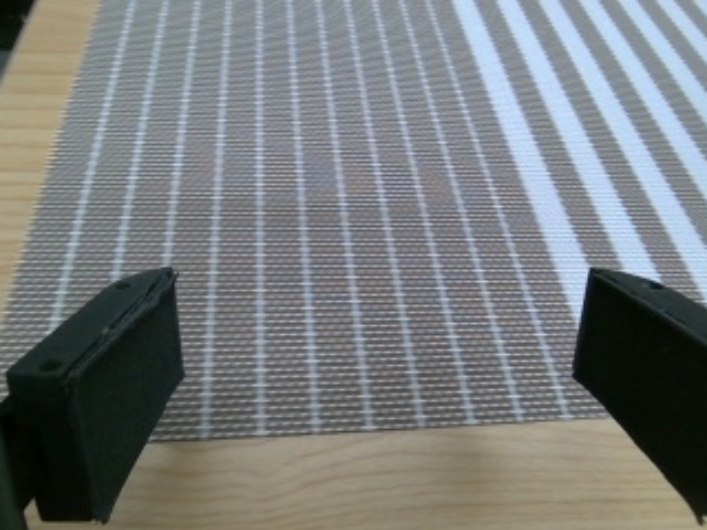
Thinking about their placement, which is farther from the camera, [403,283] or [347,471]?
[403,283]

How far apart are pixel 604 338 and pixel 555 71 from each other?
0.15 m

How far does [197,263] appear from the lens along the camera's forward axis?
132 mm

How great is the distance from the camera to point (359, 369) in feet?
0.40

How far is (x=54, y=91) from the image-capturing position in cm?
16.0

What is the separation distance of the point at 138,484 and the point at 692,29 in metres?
0.30

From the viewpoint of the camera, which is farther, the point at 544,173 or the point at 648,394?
the point at 544,173

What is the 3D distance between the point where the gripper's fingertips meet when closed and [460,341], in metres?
0.03

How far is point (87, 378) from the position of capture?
0.06m

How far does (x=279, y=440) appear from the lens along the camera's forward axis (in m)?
0.11

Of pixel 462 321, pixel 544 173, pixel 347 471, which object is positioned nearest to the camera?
pixel 347 471

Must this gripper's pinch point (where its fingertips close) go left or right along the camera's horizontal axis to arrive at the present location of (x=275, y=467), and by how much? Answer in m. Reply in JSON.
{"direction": "left", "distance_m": 0.023}

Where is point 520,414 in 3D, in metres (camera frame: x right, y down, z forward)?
(0.042, 0.038, 0.122)

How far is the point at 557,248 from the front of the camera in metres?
0.15

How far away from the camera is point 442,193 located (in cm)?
15.8

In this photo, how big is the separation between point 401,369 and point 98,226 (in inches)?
3.69

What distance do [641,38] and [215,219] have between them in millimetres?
217

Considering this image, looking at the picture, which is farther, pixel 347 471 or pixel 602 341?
pixel 347 471

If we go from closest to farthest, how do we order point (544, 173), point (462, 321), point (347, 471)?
point (347, 471)
point (462, 321)
point (544, 173)

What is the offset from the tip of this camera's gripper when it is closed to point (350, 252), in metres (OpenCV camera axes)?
(-0.006, -0.011, 0.027)

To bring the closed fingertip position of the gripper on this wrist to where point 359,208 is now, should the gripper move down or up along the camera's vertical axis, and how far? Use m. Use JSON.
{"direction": "up", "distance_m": 0.025}

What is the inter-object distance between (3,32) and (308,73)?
1.34 meters

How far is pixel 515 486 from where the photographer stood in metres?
0.11

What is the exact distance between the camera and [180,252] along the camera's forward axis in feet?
0.44

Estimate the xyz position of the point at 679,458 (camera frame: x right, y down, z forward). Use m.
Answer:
(0.048, 0.028, 0.072)

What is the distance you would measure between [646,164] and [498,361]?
0.11m

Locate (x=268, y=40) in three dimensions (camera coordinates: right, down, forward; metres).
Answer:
(-0.034, -0.089, 0.189)
